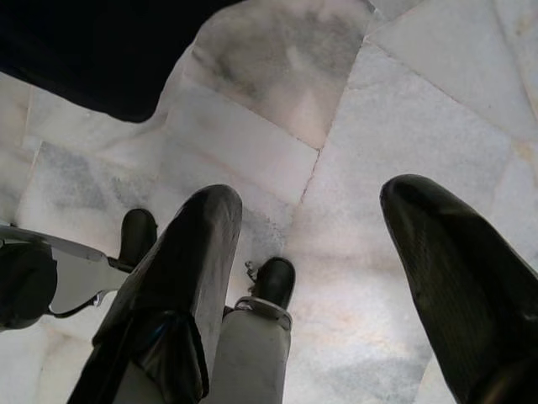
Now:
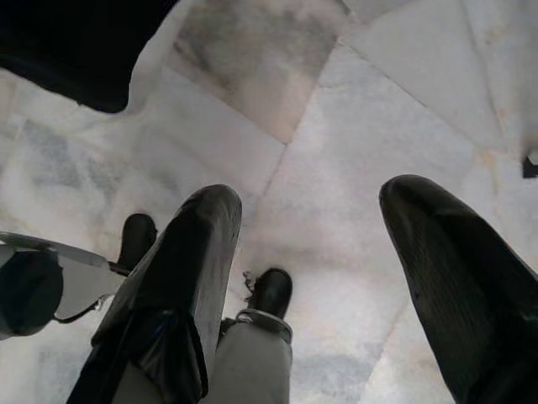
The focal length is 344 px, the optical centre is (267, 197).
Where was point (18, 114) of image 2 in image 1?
[33, 136]
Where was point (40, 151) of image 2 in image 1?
[61, 174]
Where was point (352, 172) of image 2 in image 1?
[389, 174]
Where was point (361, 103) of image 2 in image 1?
[393, 103]
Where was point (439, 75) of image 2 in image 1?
[470, 69]
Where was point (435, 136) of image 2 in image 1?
[470, 132]
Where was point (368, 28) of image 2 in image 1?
[395, 25]
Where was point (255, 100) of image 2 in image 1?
[283, 106]
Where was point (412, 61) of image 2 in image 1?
[442, 56]
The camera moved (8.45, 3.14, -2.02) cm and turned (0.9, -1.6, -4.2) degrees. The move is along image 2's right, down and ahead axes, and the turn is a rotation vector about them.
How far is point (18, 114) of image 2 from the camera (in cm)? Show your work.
Same point in image 1: (33, 136)
Lens distortion: small
Without the rotation = (33, 136) rotated by (-0.9, 1.6, 4.2) degrees = (52, 126)
Parallax in x = 52 - 18 = 34 px
Pixels from centre = 52 - 267 = -215 px
Depth = (focal length · move right - pixels from centre · move ahead) / parallax = (344 · 8.45 - (-215) · (-2.02)) / 34 = (2906.8 - 434.3) / 34 = 2472.5 / 34 = 72.7 cm
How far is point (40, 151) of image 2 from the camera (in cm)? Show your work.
Same point in image 1: (61, 174)
Lens distortion: small
Without the rotation = (61, 174) rotated by (-0.9, 1.6, 4.2) degrees = (76, 165)
Parallax in x = 76 - 40 = 36 px
Pixels from centre = 76 - 267 = -191 px
Depth = (focal length · move right - pixels from centre · move ahead) / parallax = (344 · 8.45 - (-191) · (-2.02)) / 36 = (2906.8 - 385.82) / 36 = 2520.98 / 36 = 70.0 cm
